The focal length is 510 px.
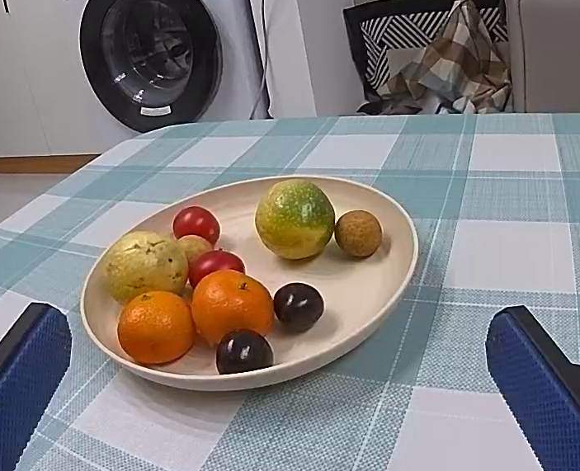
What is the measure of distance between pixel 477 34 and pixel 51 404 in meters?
1.60

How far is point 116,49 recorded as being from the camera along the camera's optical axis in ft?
4.65

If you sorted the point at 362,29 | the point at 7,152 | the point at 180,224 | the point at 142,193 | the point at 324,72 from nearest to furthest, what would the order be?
the point at 180,224 < the point at 142,193 < the point at 324,72 < the point at 362,29 < the point at 7,152

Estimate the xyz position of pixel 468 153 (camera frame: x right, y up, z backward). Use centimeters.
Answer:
(15.3, 6.7, -41.0)

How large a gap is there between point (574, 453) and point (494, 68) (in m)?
1.65

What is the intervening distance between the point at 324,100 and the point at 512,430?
129.8cm

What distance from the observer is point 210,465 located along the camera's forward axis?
0.20 m

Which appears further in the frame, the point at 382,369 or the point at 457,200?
the point at 457,200

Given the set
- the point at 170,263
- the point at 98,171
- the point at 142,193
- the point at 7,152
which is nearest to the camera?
the point at 170,263

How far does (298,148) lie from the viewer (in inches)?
19.16

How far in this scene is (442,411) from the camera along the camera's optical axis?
0.20 meters

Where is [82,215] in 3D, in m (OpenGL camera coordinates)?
(-0.192, 0.015, -0.442)

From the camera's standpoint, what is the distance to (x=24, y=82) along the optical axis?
1.75 m

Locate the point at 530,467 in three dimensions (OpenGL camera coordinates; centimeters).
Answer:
(9.2, -9.2, -16.5)

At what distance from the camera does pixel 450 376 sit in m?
0.22

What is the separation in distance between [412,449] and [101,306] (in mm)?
190

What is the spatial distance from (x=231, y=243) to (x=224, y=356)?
0.13m

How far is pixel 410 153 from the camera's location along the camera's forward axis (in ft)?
1.41

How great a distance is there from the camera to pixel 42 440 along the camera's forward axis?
21.7 centimetres

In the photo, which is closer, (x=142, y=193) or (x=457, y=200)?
(x=457, y=200)

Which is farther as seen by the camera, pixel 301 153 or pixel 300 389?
pixel 301 153

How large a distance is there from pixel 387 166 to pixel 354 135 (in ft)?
0.29

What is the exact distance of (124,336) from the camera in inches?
9.35
